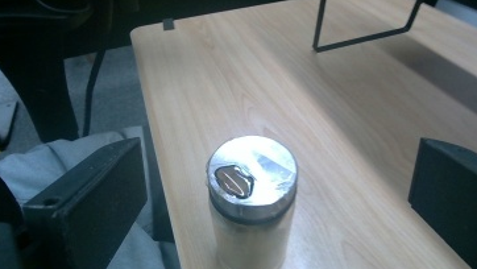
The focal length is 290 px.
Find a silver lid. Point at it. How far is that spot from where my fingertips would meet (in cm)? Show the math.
Where the fingertips would meet: at (274, 145), depth ≈ 11.2 cm
Silver lid: at (252, 172), depth ≈ 20.6 cm
Ahead = object depth - fingertip depth = 20.6 - 11.2 = 9.4 cm
Right of the fingertips ≈ -0.8 cm
Down from the fingertips ≈ 2.4 cm
Total distance = √(ahead² + right² + down²) = √(9.4² + (-0.8)² + 2.4²) = 9.7 cm
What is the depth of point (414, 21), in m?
0.678
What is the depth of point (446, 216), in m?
0.078
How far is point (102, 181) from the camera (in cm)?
7.1
